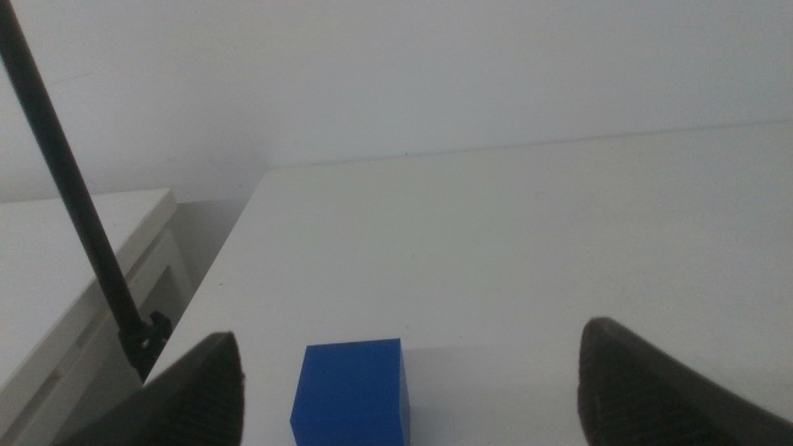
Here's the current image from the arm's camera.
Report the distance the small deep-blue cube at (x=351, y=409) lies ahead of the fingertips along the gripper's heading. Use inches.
4.4 inches

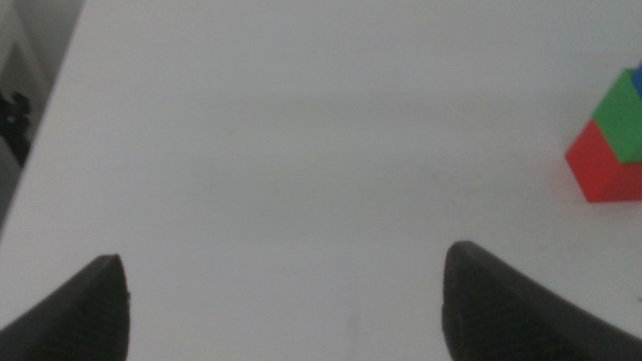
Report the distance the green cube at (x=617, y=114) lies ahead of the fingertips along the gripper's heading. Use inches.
10.2 inches

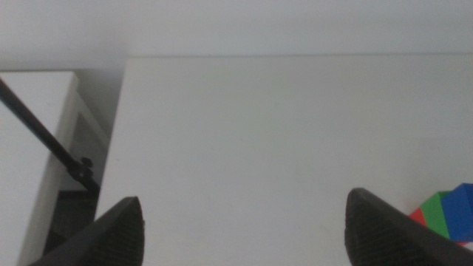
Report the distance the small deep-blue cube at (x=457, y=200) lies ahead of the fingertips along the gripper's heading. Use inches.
9.0 inches

